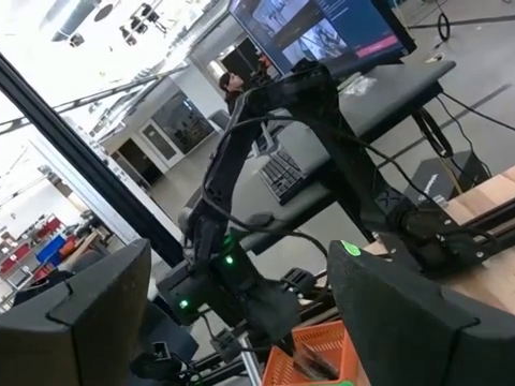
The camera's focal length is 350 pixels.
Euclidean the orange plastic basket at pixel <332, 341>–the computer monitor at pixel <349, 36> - 697 mm.
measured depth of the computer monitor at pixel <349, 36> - 842 mm.
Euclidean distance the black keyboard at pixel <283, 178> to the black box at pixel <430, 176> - 1125 mm.
